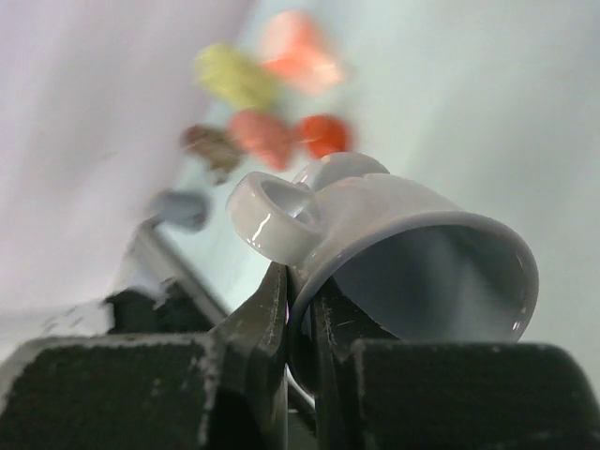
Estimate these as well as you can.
- Who's farther from the camera here, the point at (335,315) or the point at (116,113)?
- the point at (116,113)
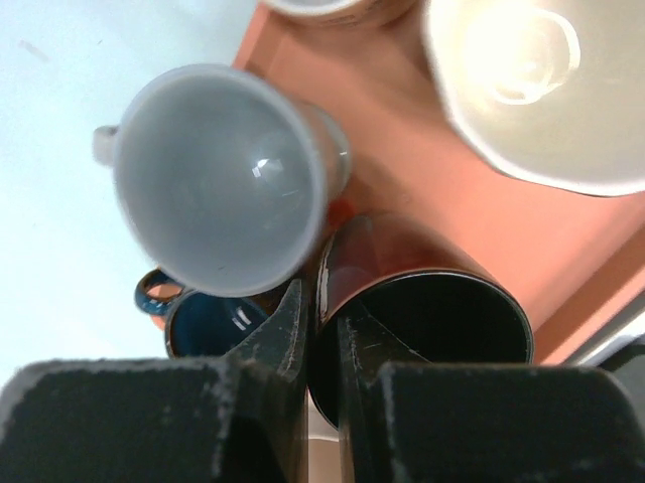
- Who's farther from the camera here, the point at (54,334) or the point at (258,174)?
- the point at (54,334)
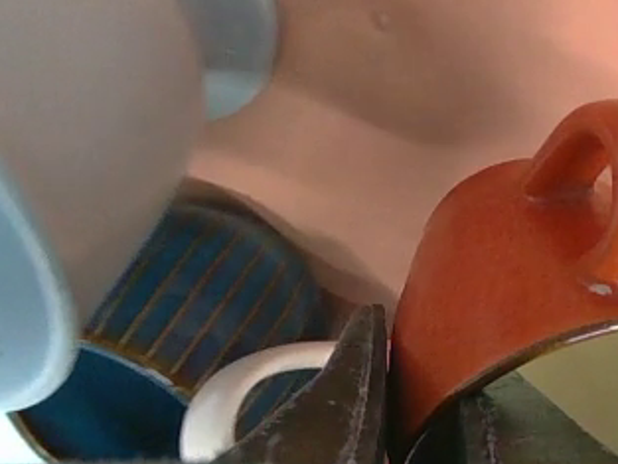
- Who's farther from the camera here, the point at (366,386) or the point at (111,107)?
- the point at (111,107)
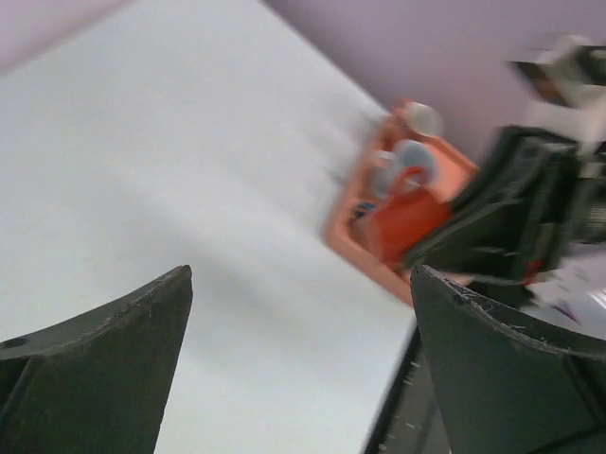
- Who's farther from the camera here, the point at (524,159) or the point at (319,381)?
- the point at (319,381)
